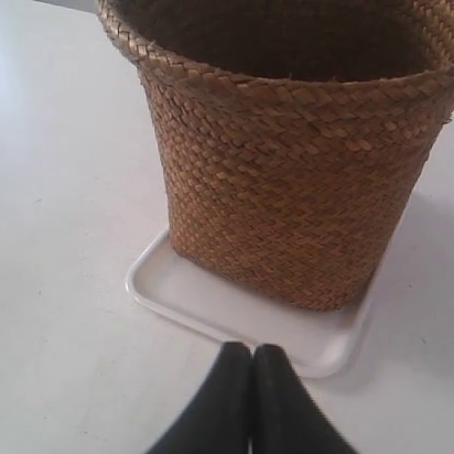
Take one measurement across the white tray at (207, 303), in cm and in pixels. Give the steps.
Real size ≈ 19.8 cm
Edges: (129, 273), (358, 338)
Apparent size = √((358 − 129)² + (338 − 273)²) = 238 px
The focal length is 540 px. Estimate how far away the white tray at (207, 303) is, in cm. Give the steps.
Distance = focal length × real size / apparent size = 540 × 19.8 / 238 = 44.9 cm
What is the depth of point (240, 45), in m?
0.471
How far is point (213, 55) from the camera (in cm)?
46.3
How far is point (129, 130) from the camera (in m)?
0.619
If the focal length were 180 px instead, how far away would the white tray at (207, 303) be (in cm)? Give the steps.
Distance = focal length × real size / apparent size = 180 × 19.8 / 238 = 15.0 cm
